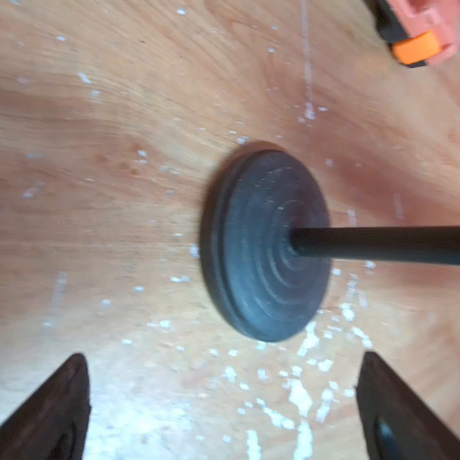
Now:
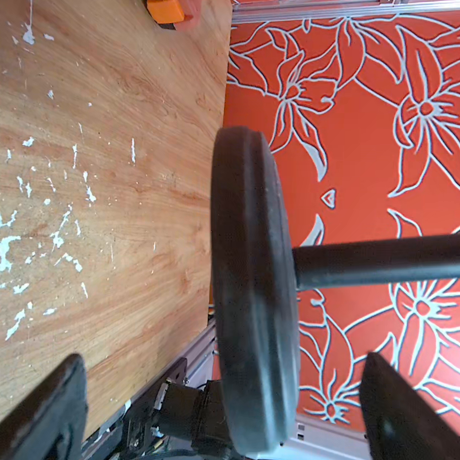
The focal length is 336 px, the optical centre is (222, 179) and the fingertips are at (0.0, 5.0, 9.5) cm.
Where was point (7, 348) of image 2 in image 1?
[322, 432]
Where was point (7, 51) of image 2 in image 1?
[297, 131]
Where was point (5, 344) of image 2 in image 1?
[320, 427]
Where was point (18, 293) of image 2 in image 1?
[324, 371]
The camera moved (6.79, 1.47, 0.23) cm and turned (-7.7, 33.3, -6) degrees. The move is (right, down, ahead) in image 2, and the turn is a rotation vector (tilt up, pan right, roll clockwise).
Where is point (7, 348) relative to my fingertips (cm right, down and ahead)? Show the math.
Match in image 1: (322, 432)
Lens distortion: small
Without the rotation = (322, 432) rotated by (7.7, -33.3, 6) degrees = (97, 370)
Parallax in x = 97 − 7 = 90 px
Pixels from centre = 97 − 222 = -125 px
Depth = (focal length × move right − pixels from centre × move ahead) / parallax = (336 × 6.79 − (-125) × 0.23) / 90 = (2281.44 − (-28.75)) / 90 = 2310.19 / 90 = 25.7 cm
Right of the camera ≈ -16.5 cm
Down from the camera ≈ 12.2 cm
Offset = (right, down, depth) − fingertips = (-16.5, 12.2, 25.7) − (0.0, 5.0, 9.5) = (-16.5, 7.2, 16.2) cm
Would the fingertips close on that exact spot? no
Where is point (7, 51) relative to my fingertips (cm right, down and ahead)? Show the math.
Match in image 1: (297, 131)
Lens distortion: small
Without the rotation = (297, 131) rotated by (7.7, -33.3, 6) degrees = (102, 77)
Parallax in x = 102 − 7 = 95 px
Pixels from centre = 102 − 222 = -120 px
Depth = (focal length × move right − pixels from centre × move ahead) / parallax = (336 × 6.79 − (-120) × 0.23) / 95 = (2281.44 − (-27.6)) / 95 = 2309.04 / 95 = 24.3 cm
Right of the camera ≈ -15.6 cm
Down from the camera ≈ -8.7 cm
Offset = (right, down, depth) − fingertips = (-15.6, -8.7, 24.3) − (0.0, 5.0, 9.5) = (-15.6, -13.7, 14.8) cm
Would the fingertips close on that exact spot? no
